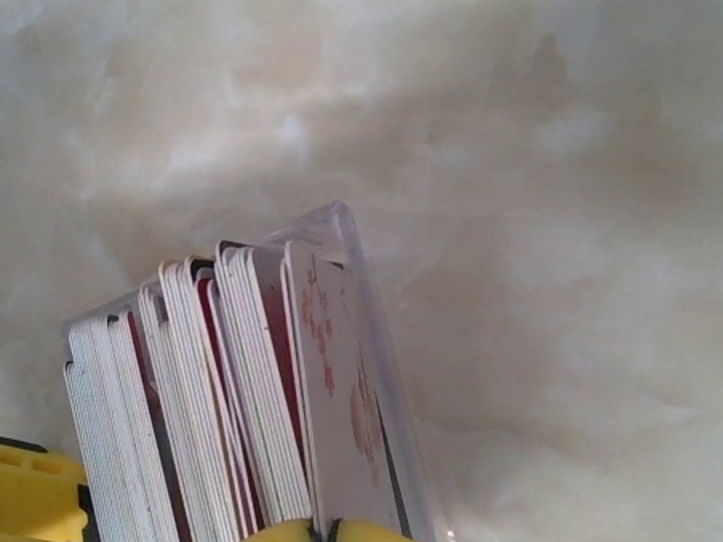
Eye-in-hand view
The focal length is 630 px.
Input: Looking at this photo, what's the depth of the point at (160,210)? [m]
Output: I'd say 0.216m.
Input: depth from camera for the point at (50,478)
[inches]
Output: The camera is 7.5in from the point at (50,478).
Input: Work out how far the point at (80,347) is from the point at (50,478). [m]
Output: About 0.066m, straight-line.
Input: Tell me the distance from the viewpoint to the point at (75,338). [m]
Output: Estimated at 0.154m.
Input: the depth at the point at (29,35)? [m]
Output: It's about 0.242m away.
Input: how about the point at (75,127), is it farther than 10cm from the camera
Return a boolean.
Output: true
